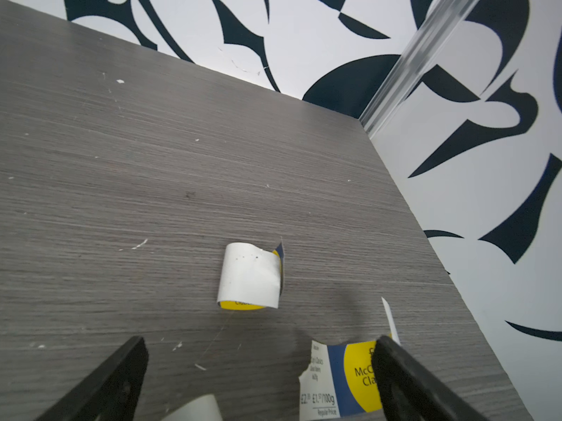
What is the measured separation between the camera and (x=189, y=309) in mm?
152

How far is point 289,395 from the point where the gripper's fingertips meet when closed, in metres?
0.08

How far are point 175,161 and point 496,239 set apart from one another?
1.323 ft

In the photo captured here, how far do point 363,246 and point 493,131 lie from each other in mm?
255

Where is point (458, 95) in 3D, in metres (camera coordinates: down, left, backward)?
(-0.168, -0.276, -0.392)

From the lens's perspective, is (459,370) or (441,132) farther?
(441,132)

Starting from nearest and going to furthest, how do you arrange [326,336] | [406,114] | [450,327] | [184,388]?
[184,388], [326,336], [450,327], [406,114]

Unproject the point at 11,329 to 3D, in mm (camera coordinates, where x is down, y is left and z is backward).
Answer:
(57, 139, -110)

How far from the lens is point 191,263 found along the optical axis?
17.1 cm

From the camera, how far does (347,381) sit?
0.16 metres

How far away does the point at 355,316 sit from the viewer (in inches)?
7.95

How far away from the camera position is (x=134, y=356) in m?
0.08

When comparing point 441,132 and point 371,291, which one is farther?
point 441,132

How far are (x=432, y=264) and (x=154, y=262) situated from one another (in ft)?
0.99

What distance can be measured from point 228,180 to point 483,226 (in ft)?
1.14

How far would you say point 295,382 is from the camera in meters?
0.15

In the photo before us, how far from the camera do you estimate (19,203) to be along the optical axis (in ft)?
0.48

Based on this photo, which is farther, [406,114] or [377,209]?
[406,114]

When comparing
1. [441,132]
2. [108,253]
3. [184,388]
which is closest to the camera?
[184,388]

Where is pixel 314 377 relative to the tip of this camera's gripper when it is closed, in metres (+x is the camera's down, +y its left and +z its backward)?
(0.053, -0.028, -0.065)

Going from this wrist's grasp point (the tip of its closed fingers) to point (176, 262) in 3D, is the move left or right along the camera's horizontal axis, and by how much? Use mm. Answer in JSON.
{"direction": "left", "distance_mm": 70}

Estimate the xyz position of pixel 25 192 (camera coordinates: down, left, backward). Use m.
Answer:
(-0.012, 0.178, -0.151)

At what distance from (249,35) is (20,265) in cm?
39.2

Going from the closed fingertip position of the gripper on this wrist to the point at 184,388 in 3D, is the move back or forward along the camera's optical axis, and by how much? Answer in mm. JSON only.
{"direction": "forward", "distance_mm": 32}

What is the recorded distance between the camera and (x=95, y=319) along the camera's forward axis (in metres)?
0.13

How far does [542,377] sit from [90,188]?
48.0 centimetres

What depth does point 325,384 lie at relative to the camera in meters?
0.16
